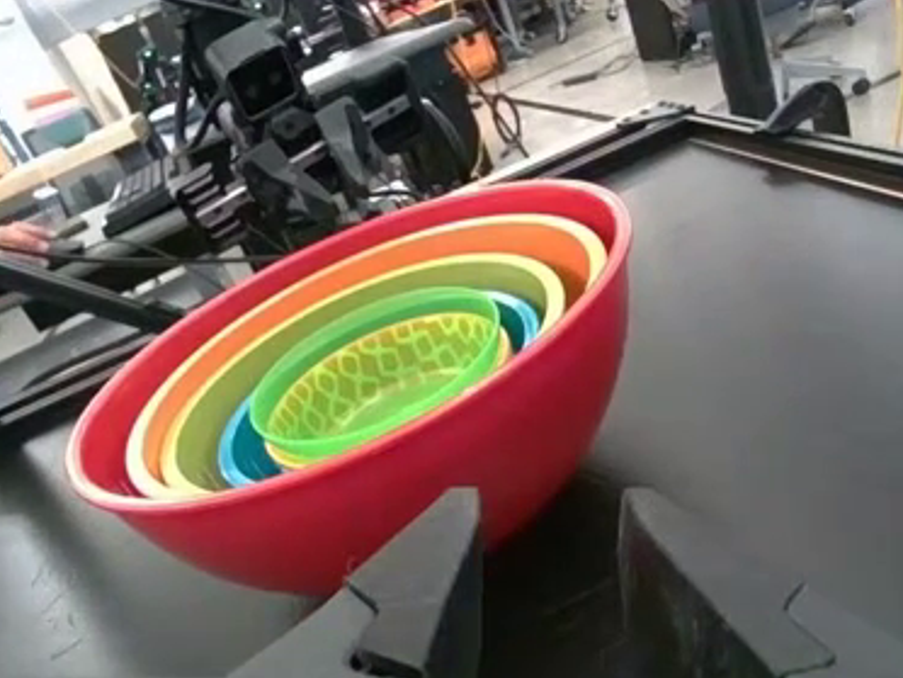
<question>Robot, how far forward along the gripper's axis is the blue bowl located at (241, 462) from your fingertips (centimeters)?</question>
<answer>21.7 cm</answer>
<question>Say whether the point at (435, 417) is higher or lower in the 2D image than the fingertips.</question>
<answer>higher</answer>
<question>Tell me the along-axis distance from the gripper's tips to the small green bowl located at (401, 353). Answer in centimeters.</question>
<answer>28.5 cm</answer>
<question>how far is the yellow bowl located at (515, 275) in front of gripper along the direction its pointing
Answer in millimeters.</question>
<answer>273 mm</answer>
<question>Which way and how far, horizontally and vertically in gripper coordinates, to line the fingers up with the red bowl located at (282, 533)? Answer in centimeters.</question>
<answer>6.8 cm left and 7.6 cm down</answer>
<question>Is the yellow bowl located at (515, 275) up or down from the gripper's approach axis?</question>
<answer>down</answer>
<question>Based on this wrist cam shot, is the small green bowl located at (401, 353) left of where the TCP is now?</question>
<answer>yep</answer>
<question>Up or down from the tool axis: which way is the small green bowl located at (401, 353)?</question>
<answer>down</answer>
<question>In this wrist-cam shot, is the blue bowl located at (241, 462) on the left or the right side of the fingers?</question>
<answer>left</answer>
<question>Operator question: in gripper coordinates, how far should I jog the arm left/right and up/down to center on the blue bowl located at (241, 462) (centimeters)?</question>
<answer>10.8 cm left and 9.6 cm down</answer>
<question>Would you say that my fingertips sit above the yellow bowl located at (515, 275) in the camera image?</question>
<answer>nope</answer>
